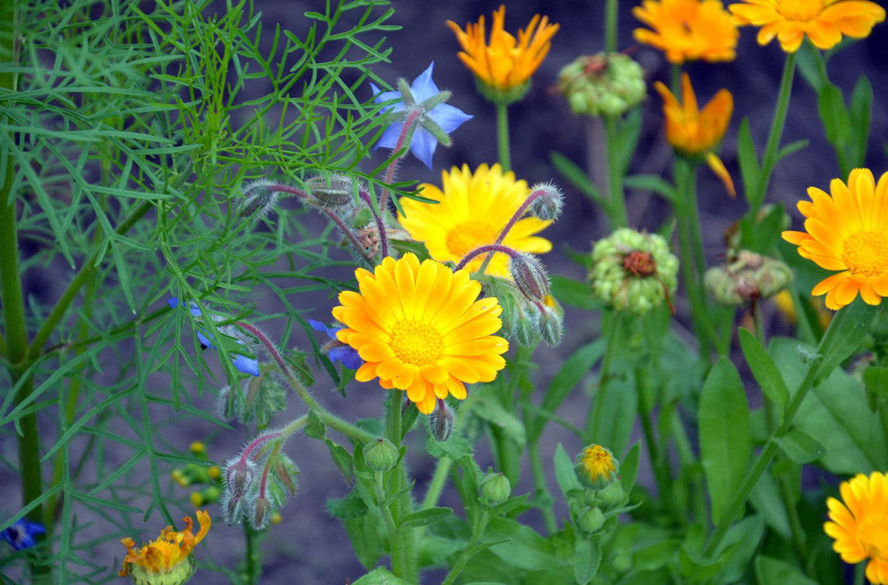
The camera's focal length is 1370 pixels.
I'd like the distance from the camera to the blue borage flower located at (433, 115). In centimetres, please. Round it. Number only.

42

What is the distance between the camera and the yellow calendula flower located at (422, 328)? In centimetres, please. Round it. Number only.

38

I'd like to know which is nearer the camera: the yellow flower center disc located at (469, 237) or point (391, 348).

point (391, 348)

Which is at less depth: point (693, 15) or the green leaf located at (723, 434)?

green leaf located at (723, 434)

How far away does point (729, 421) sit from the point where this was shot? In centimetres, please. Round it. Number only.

48

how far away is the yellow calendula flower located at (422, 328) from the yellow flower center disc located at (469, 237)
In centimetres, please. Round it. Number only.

10

